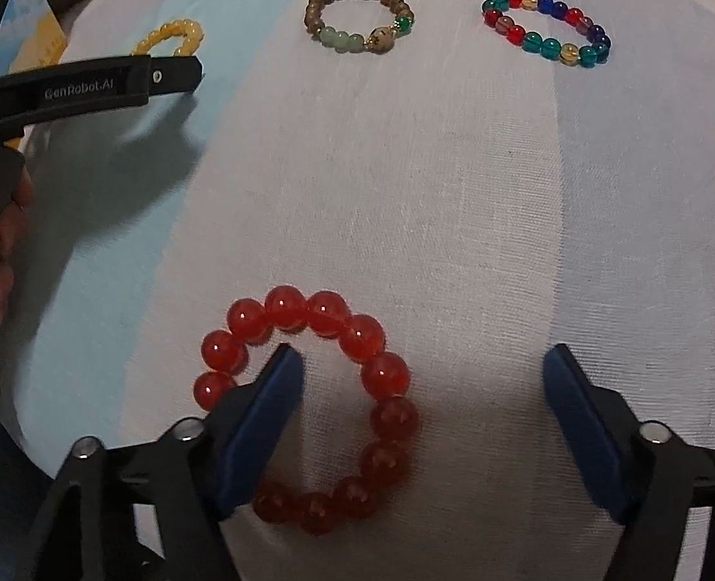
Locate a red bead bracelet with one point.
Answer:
[313, 311]

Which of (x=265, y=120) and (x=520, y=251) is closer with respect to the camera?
(x=520, y=251)

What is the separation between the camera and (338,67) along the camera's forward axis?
160 millimetres

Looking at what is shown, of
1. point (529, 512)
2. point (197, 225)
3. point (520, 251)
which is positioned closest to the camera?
point (529, 512)

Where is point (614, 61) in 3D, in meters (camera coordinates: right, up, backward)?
(0.123, 0.112, -0.139)

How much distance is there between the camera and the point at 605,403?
0.249ft

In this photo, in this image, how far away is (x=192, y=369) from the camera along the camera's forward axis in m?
0.13

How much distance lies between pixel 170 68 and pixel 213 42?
57 mm

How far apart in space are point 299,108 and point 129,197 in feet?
0.29

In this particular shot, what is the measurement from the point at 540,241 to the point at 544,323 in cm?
2.8

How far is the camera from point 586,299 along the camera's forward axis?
11.0 cm

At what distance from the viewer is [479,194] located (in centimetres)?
12.8

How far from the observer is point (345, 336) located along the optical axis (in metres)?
0.12

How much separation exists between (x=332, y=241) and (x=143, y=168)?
10.8 centimetres

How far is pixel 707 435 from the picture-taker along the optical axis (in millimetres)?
87

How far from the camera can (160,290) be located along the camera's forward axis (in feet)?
0.46

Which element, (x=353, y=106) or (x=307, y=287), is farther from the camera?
(x=353, y=106)

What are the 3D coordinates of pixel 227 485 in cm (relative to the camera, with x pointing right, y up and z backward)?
(-2.7, -3.9, -6.9)
